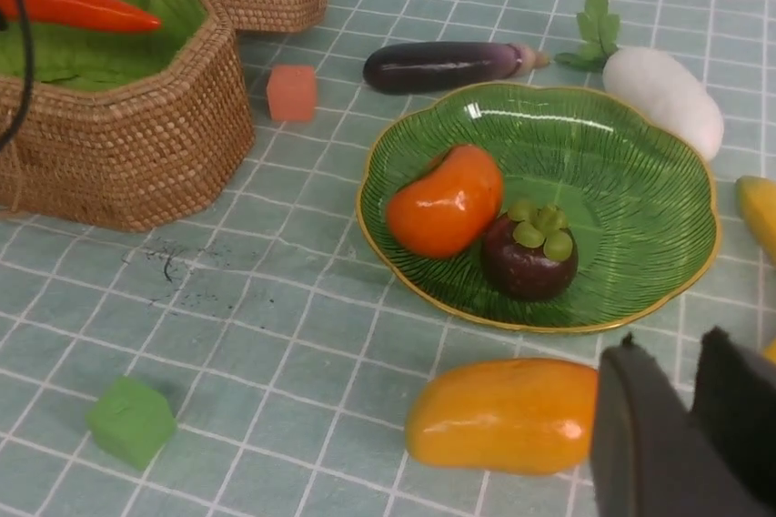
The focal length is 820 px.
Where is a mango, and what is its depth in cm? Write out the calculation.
Pixel: (505, 415)
Endpoints: (495, 471), (506, 359)
Apparent size = sqrt((506 - 495)^2 + (471 - 359)^2) = 113 px
True size ≈ 6.1 cm
Depth = focal length * true size / apparent size = 820 * 6.1 / 113 = 44.3 cm
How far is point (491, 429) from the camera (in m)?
0.448
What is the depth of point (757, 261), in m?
0.575
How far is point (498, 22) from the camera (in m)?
0.802
